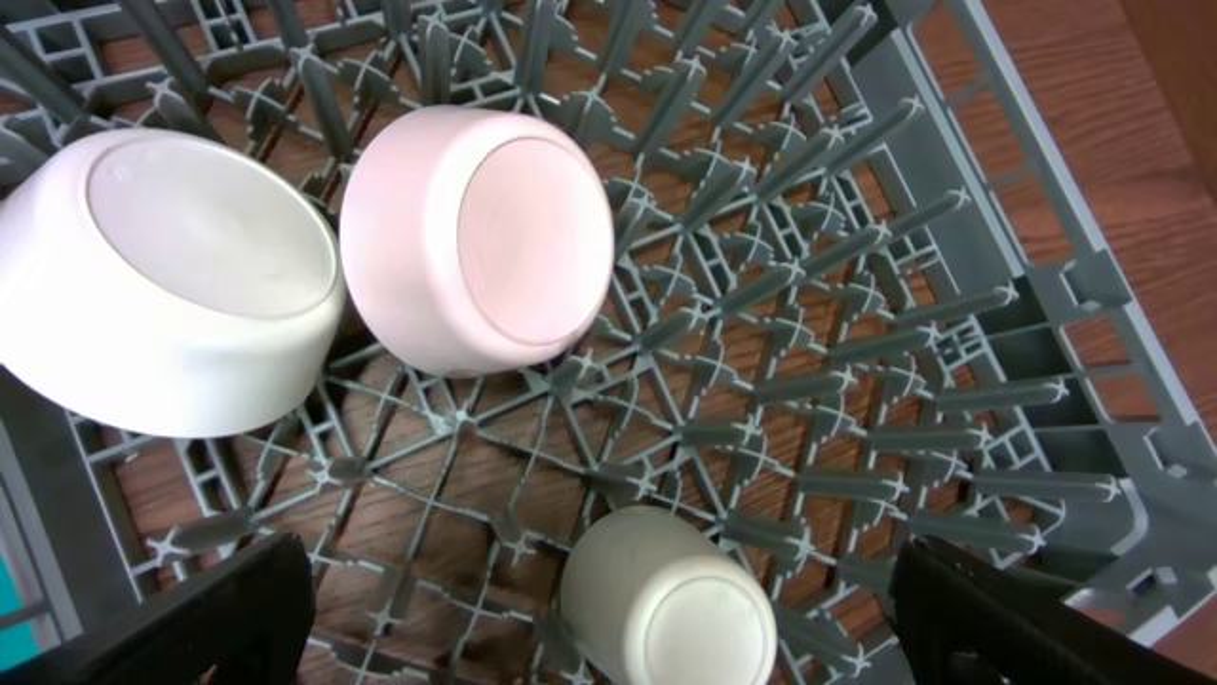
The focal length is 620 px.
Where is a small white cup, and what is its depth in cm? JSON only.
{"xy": [175, 293], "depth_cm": 19.1}
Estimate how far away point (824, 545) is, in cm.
34.6
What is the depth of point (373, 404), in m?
0.301
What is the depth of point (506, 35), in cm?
35.2
